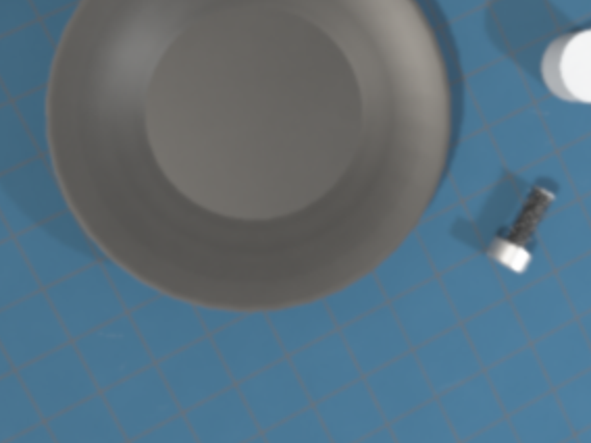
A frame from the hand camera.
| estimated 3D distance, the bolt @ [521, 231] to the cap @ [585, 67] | 0.08 m |
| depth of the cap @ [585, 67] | 0.38 m |
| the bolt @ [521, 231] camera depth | 0.40 m |
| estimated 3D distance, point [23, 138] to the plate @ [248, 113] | 0.09 m |
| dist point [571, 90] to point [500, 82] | 0.04 m |
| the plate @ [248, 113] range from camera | 0.39 m |
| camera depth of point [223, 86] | 0.39 m |
